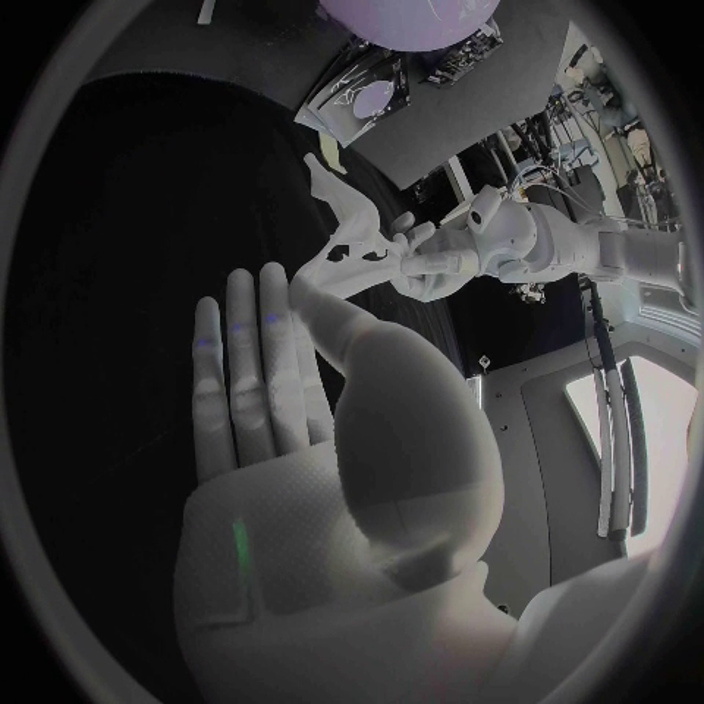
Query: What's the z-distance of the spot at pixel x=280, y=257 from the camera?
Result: approximately 53 centimeters
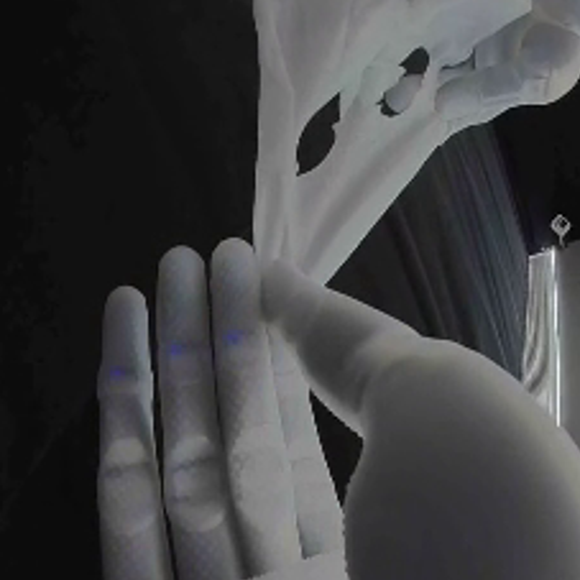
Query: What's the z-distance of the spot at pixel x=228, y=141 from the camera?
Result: approximately 52 centimeters
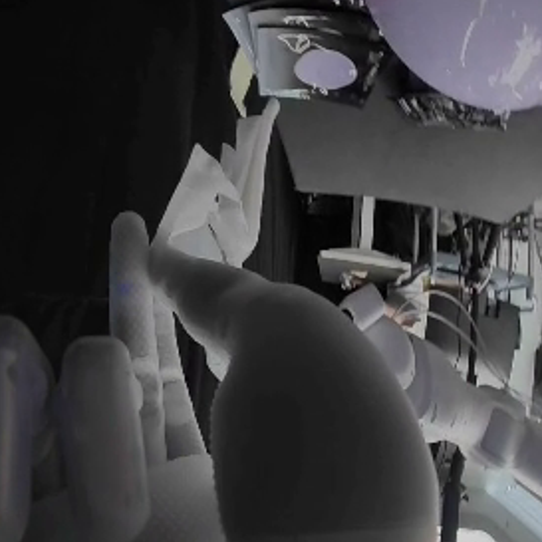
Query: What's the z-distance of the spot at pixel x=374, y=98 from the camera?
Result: approximately 41 centimeters
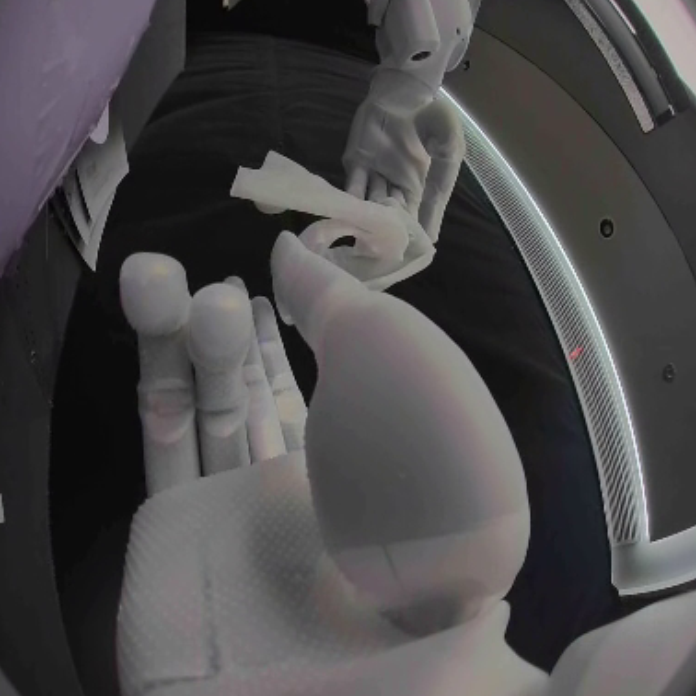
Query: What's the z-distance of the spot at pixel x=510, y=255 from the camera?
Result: approximately 121 centimeters
